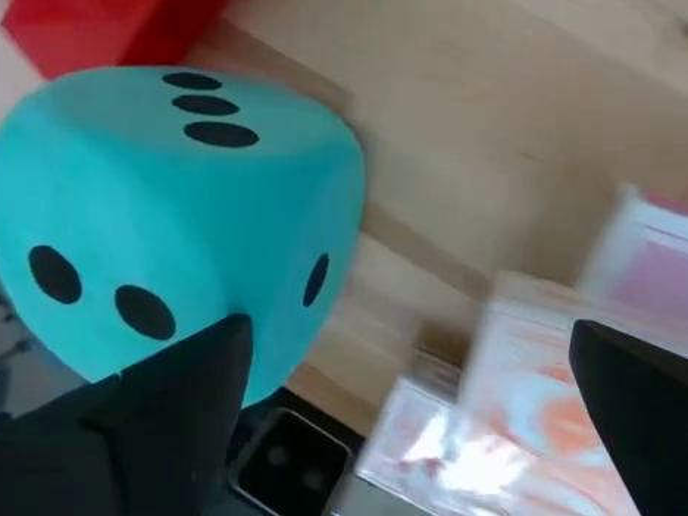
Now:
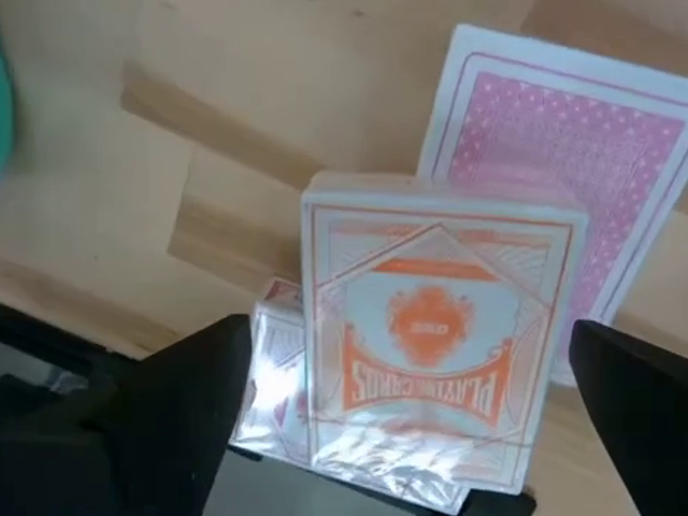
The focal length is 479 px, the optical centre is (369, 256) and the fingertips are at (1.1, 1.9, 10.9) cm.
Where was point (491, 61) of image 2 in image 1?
[658, 233]
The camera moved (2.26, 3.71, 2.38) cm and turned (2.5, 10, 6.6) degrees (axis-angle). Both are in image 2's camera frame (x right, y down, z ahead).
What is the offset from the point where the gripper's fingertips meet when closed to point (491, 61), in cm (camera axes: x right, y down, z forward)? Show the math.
In image 1: (658, 233)
Lens distortion: small
Without the rotation = (658, 233) rotated by (-2.5, -10, -6.6) degrees = (551, 229)
Disparity in y = 229 - 61 = 168 px
Pixels from centre = 229 - 256 = -27 px
Depth = (focal length * move down - pixels from centre * move ahead) / disparity = (479 * 3.71 - (-27) * 2.38) / 168 = (1777.09 - (-64.26)) / 168 = 1841.35 / 168 = 11.0 cm
Right of the camera = (x - centre x) * depth / focal length = (491 - 369) * 11.0 / 479 = 2.8 cm
Down from the camera = (y - centre y) * depth / focal length = (61 - 256) * 11.0 / 479 = -4.5 cm
Offset = (right, down, depth) - fingertips = (2.8, -4.5, 11.0) - (1.1, 1.9, 10.9) = (1.7, -6.4, 0.1) cm
Between the fingers? no
